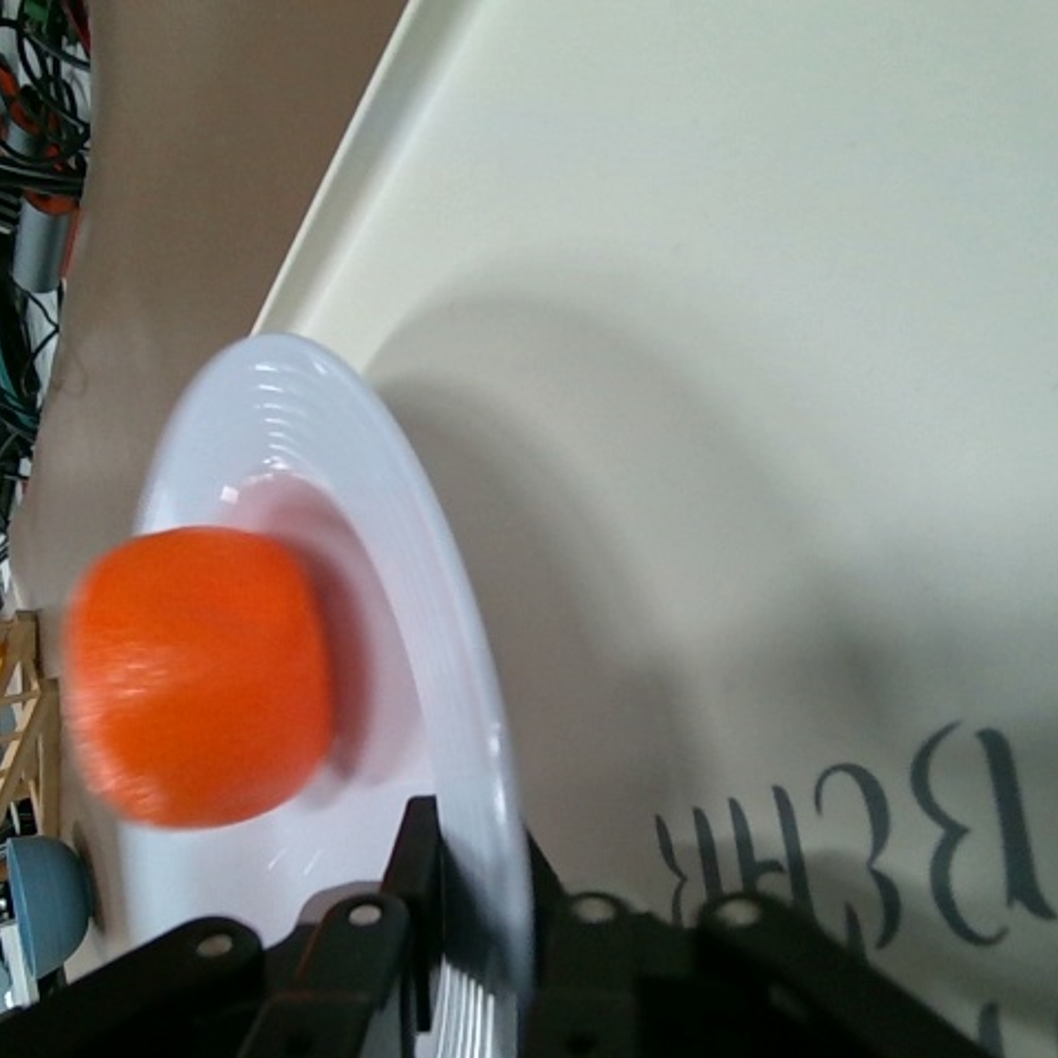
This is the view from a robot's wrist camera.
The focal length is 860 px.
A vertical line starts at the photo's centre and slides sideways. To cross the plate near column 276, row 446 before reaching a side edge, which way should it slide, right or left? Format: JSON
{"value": "left"}

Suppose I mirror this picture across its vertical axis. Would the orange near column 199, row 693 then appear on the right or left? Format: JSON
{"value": "right"}

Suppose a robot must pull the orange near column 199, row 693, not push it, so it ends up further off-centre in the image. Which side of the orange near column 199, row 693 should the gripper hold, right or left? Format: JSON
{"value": "left"}

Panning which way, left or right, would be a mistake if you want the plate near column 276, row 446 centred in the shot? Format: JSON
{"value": "right"}

